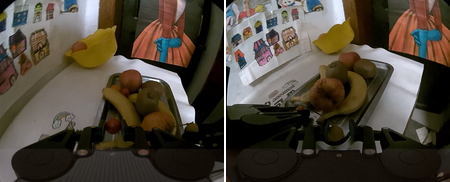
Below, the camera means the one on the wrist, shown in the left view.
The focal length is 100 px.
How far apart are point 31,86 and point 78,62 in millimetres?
186

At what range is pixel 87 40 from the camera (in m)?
0.413

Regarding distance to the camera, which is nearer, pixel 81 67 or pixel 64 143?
pixel 64 143

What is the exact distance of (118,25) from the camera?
0.519 meters

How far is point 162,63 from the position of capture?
775 millimetres

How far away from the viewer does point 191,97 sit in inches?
35.13

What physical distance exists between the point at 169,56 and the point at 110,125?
33.13 inches

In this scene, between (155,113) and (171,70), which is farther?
(171,70)

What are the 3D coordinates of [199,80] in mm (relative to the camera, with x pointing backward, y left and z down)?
(-752, -860, -164)

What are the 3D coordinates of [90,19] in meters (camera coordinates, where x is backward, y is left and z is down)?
(-0.408, 0.112, -0.395)

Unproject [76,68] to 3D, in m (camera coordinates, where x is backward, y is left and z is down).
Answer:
(-0.383, 0.144, -0.116)

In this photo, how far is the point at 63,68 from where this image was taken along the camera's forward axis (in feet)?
1.217

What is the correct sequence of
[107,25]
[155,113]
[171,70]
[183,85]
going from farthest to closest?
[183,85] → [171,70] → [107,25] → [155,113]

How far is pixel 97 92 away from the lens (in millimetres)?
287

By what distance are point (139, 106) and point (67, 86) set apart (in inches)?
8.58

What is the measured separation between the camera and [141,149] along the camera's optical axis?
61 millimetres

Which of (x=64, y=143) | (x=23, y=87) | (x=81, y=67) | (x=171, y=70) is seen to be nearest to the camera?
(x=64, y=143)

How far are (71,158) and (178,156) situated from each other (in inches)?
2.53

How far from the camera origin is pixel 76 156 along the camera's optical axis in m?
0.052

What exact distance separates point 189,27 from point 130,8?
50.1 centimetres

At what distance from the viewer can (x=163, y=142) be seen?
0.067m

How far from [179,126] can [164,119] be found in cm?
9.5

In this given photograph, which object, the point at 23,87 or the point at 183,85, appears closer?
the point at 23,87
